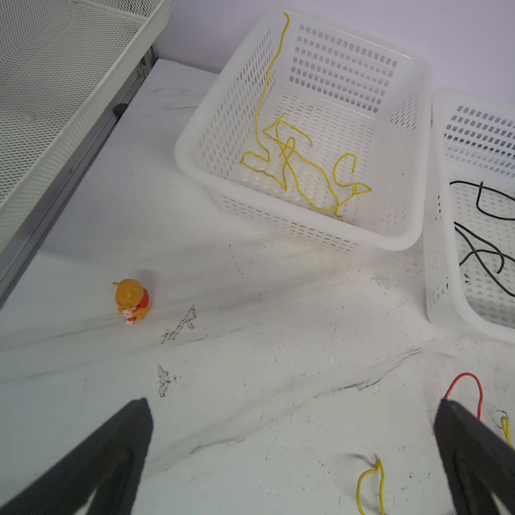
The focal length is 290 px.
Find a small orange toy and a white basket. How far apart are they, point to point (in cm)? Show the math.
Small orange toy: at (133, 303), depth ~ 28.6 cm
White basket: at (350, 90), depth ~ 49.6 cm
Difference across the image ~ 39.9 cm
Depth difference = 49.6 - 28.6 = 21.0 cm
Distance = sqrt(difference across the image**2 + depth difference**2) = sqrt(39.9**2 + 21.0**2) = 45.1 cm
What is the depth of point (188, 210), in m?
0.38
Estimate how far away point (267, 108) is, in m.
0.47
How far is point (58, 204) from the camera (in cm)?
35.6
